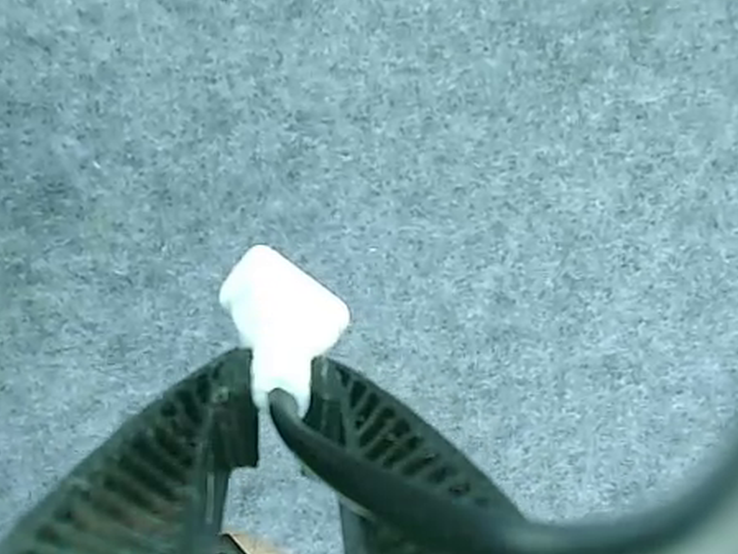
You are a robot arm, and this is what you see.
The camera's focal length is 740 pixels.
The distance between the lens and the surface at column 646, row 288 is 26.9 centimeters.
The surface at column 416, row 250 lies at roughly 25.3 centimeters from the camera.
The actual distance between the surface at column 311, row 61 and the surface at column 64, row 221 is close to 9.4 centimeters.
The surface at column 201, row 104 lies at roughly 23.5 centimeters from the camera.
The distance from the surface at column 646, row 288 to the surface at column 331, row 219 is 11.6 centimeters.
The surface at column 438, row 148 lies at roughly 25.1 centimeters from the camera.
